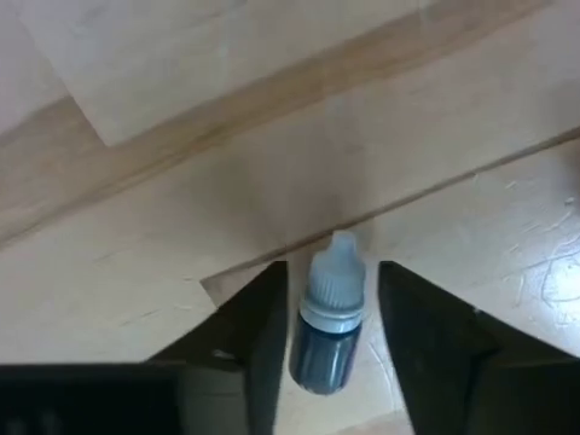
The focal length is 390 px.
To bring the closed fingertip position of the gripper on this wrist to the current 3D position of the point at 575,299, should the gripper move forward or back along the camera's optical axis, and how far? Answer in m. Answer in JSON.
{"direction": "forward", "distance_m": 0.023}

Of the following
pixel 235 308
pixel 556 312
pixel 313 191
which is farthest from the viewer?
pixel 556 312

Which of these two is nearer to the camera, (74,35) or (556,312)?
(74,35)

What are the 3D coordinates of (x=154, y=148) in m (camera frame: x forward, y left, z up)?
(0.094, 0.032, 0.016)

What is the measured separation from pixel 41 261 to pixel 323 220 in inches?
2.98

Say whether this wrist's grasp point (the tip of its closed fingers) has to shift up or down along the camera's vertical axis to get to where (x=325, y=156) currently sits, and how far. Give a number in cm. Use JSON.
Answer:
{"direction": "up", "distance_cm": 3.3}

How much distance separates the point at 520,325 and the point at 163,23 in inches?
5.63

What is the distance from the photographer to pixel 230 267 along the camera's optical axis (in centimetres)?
11.2

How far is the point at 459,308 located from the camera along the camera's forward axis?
7.7cm

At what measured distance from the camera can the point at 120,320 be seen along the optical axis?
118 mm

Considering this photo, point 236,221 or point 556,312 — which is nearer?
point 236,221

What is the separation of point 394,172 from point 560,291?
7.9cm

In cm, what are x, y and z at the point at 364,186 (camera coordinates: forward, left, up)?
(10.4, -2.0, 0.8)

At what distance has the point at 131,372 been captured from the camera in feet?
0.116

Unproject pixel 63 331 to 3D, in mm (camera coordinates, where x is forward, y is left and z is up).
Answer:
(118, 67, -34)

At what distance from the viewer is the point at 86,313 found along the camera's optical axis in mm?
115

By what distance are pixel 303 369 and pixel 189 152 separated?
6.5 cm

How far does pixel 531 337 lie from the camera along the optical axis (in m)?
0.065

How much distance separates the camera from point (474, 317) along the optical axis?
7.3 centimetres

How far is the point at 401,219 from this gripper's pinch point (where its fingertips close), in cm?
2.5

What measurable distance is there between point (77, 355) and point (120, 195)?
5.9cm

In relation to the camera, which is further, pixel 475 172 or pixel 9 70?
pixel 475 172

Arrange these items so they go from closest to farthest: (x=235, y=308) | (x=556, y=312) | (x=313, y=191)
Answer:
(x=235, y=308) → (x=313, y=191) → (x=556, y=312)

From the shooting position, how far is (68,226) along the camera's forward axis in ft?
0.334

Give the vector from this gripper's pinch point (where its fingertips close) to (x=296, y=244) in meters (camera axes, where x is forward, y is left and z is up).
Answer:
(0.002, 0.012, 0.011)

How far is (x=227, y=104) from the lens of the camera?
0.297 feet

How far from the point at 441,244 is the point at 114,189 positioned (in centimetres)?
9.1
